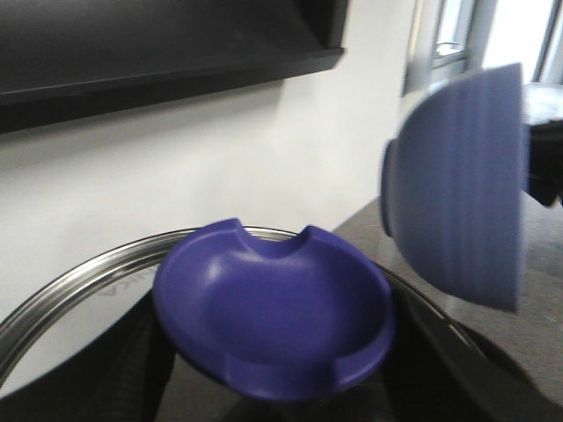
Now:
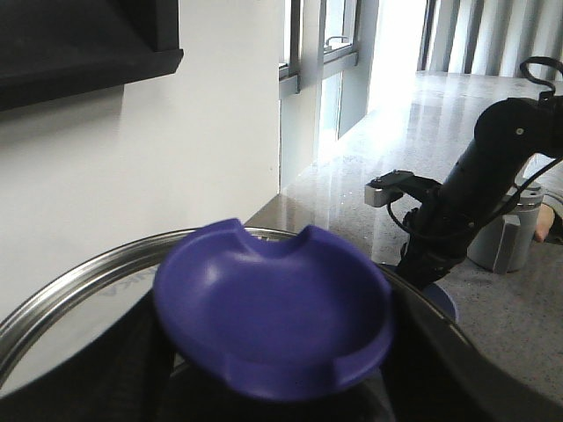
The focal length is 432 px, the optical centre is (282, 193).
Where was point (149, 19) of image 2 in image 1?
[324, 23]
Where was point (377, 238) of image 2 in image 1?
hidden
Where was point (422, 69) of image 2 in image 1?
[537, 80]
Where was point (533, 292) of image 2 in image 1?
out of view
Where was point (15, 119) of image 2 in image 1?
[213, 100]
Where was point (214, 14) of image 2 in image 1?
[360, 18]
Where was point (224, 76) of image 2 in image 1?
[359, 76]
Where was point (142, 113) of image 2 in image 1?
[295, 104]
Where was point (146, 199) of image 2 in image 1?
[286, 180]
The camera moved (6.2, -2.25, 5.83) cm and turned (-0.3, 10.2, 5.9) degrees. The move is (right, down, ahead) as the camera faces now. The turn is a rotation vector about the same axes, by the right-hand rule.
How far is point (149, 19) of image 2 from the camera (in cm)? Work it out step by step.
In image 1: (324, 23)
Lens distortion: small
With the camera's turn undone = (324, 23) rotated by (0.3, -10.2, -5.9) degrees = (229, 21)
Shift in x = 229 - 149 = 80 px
Pixels from centre = 229 - 282 = -53 px
Depth = (focal length · move right - pixels from centre · move ahead) / shift = (432 · 6.2 - (-53) · 5.83) / 80 = (2678.4 - (-308.99)) / 80 = 2987.39 / 80 = 37.3 cm
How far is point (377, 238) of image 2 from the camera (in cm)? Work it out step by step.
In image 1: hidden, so can't triangulate
Estimated depth ≈ 73.5 cm
